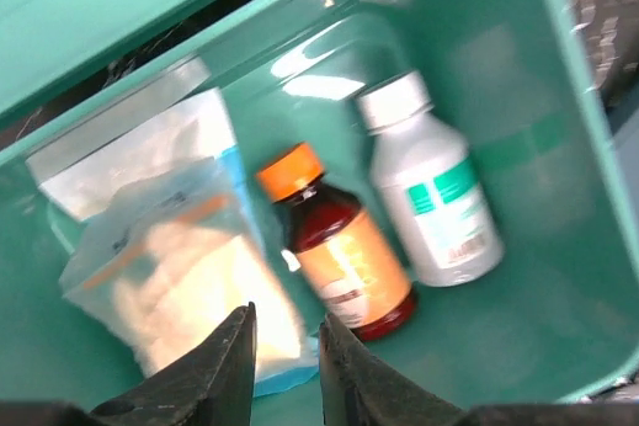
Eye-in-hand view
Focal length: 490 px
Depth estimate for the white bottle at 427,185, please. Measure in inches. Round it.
~8in
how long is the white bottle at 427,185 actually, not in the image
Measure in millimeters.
~99mm
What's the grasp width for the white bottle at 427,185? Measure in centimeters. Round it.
~4cm
